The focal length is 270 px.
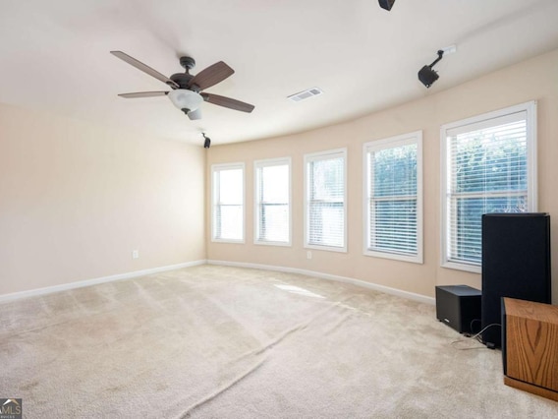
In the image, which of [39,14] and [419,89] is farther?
[419,89]

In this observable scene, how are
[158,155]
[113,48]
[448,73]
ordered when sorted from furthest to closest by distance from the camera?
[158,155]
[448,73]
[113,48]

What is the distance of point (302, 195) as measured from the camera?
503cm

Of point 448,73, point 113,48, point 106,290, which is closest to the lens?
point 113,48

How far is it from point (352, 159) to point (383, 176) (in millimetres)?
605

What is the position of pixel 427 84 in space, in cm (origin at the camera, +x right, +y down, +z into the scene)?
(143, -120, 262)

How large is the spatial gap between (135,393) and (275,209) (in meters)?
3.96

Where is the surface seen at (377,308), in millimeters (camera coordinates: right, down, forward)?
(1192, 1194, 3295)

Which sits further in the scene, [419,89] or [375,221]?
[375,221]

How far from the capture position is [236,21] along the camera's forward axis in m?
2.06

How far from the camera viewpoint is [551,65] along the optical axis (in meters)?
2.53

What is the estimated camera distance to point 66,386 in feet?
6.00

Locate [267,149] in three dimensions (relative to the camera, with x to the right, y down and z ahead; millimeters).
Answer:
(-230, -1195, 5455)

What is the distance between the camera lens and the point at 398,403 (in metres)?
1.69

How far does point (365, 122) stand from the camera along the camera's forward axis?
4157 mm

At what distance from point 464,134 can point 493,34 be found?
110 centimetres

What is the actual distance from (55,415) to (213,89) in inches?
124

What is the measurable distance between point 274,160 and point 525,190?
3.74 meters

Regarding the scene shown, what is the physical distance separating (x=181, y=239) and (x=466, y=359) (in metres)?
5.03

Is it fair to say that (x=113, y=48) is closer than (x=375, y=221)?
Yes

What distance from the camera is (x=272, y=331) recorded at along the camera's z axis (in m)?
2.68

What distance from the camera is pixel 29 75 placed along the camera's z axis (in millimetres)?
2800

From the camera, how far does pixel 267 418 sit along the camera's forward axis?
1564 mm
